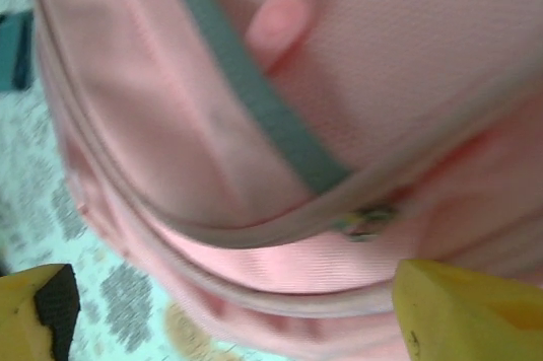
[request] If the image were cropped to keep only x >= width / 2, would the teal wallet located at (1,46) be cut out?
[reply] Yes.
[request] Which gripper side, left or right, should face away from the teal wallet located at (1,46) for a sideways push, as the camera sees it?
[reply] Right.
